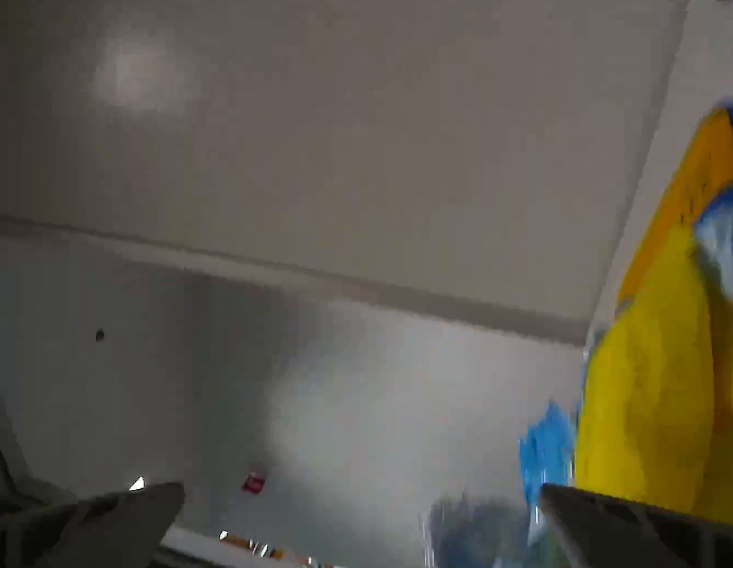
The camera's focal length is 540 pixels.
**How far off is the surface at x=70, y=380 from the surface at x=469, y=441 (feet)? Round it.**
Around 7ft.

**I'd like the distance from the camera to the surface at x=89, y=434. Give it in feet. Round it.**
Around 8ft.

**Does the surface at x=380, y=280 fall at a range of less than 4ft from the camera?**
Yes.

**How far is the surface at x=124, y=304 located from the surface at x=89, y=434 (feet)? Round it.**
Around 2ft.

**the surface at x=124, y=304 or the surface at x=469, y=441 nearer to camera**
The surface at x=124, y=304.

